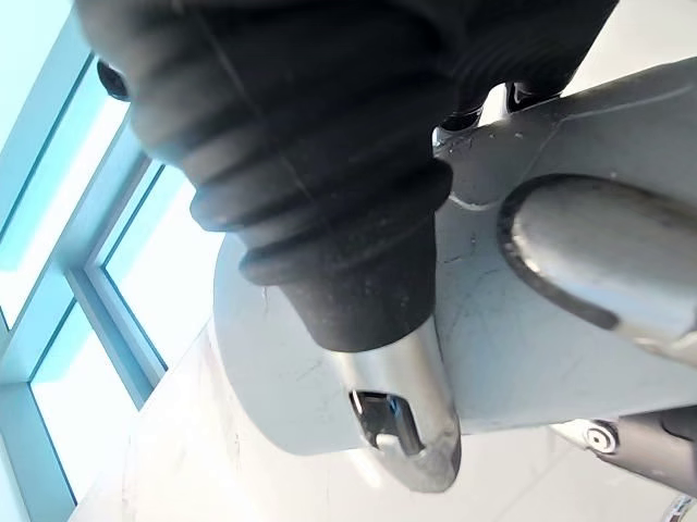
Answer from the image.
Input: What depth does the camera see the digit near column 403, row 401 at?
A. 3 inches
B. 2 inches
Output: A
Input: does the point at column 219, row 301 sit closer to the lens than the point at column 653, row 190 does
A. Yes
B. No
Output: B
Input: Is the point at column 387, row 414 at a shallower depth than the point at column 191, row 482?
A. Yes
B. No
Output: A
